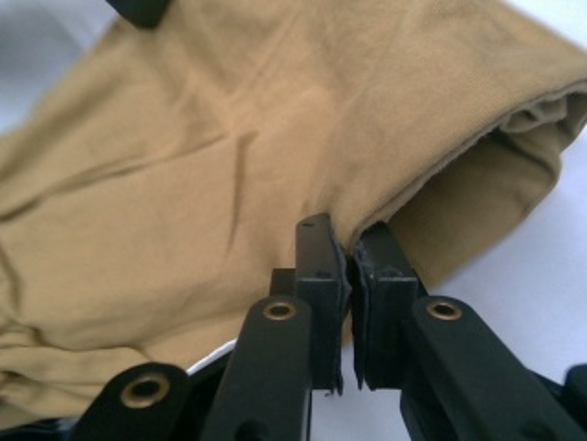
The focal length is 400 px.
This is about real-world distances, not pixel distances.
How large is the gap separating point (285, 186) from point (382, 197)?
42 mm

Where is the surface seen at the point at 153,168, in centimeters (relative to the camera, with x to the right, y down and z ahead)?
(-4.9, -1.8, 14.2)

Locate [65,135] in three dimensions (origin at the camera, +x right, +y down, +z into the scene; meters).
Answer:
(-0.091, -0.034, 0.162)

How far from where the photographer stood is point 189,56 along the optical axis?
17.3cm

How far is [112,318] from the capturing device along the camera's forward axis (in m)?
0.12

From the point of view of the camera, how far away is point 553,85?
0.273ft

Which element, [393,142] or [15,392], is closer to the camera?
[393,142]

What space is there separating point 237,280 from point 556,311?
101 mm

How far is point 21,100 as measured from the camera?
21.5cm

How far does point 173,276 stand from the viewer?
11.8 centimetres

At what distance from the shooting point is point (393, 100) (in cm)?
9.6

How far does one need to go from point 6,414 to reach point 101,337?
3.6 centimetres

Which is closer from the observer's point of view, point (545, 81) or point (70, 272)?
point (545, 81)

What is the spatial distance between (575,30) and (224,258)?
180 mm

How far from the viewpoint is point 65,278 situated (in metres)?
0.12

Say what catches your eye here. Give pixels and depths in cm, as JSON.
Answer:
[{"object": "fabric", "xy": [193, 184], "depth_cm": 13.8}]

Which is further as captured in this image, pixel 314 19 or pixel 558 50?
pixel 314 19

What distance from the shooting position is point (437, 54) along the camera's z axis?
0.09 metres
